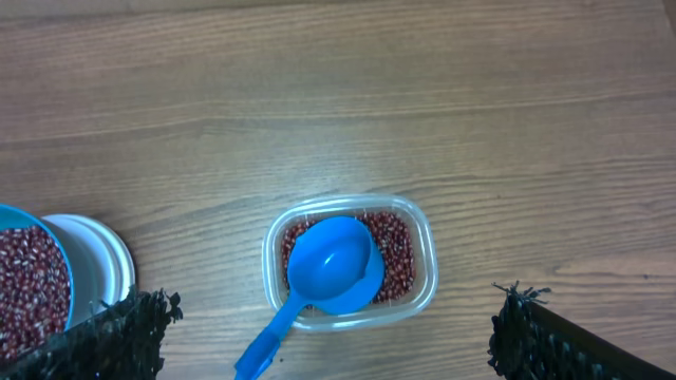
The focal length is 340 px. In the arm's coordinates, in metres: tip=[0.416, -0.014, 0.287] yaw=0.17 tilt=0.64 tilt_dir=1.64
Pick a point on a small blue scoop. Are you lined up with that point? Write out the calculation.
Small blue scoop: at (336, 265)
Going straight down, the gripper lands at: (317, 278)
Offset right in the image ≈ 0.015 m
Offset up in the image ≈ 0.010 m
Image right, in the arm's axes = (cos(yaw), sin(yaw)) = (cos(0.17), sin(0.17)) = (0.986, 0.169)
Image up, in the arm's axes = (-sin(yaw), cos(yaw)) = (-0.169, 0.986)
Move = offset right × image right + offset up × image up = 0.015 × (0.986, 0.169) + 0.010 × (-0.169, 0.986) = (0.013, 0.012) m
Target = tip + move = (0.416, -0.014) + (0.013, 0.012) = (0.429, -0.002) m
Length of the move = √(0.013² + 0.012²) = 0.018 m
Lined up (within 0.02 m)? 0.018 < 0.02, so yes
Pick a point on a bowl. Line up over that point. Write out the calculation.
Bowl: at (318, 209)
Going straight down, the gripper lands at: (317, 278)
Offset right in the image ≈ 0.000 m
Offset up in the image ≈ 0.062 m
Image right, in the arm's axes = (cos(yaw), sin(yaw)) = (cos(0.17), sin(0.17)) = (0.986, 0.169)
Image up, in the arm's axes = (-sin(yaw), cos(yaw)) = (-0.169, 0.986)
Move = offset right × image right + offset up × image up = 0.000 × (0.986, 0.169) + 0.062 × (-0.169, 0.986) = (-0.010, 0.061) m
Target = tip + move = (0.416, -0.014) + (-0.010, 0.061) = (0.406, 0.047) m
Length of the move = √((-0.010)² + 0.061²) = 0.062 m
Lined up already (within 0.02 m)? 0.062 ≥ 0.02, so no
